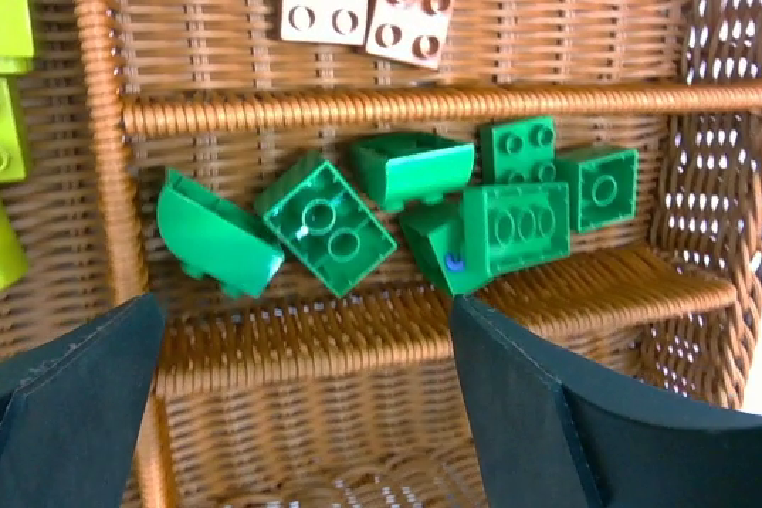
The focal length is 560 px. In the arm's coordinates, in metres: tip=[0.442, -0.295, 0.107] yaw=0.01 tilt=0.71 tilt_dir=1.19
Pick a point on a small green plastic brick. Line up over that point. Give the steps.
Small green plastic brick: pixel (312, 209)
Going straight down, the gripper lands at: (266, 263)
Gap right in the picture ~ 0.021 m
Gap up in the picture ~ 0.015 m
Picture right, in the arm's axes = (cos(yaw), sin(yaw)) = (cos(0.01), sin(0.01)) = (1.000, 0.010)
Picture up, in the arm's axes = (-sin(yaw), cos(yaw)) = (-0.010, 1.000)
Move = gap right * picture right + gap up * picture up = 0.021 * (1.000, 0.010) + 0.015 * (-0.010, 1.000) = (0.021, 0.015) m
Target = tip + move = (0.442, -0.295) + (0.021, 0.015) = (0.463, -0.280) m
Length of the move = sqrt(0.021**2 + 0.015**2) = 0.026 m
Lined up before the move (within 0.02 m)? 0.026 >= 0.02, so no
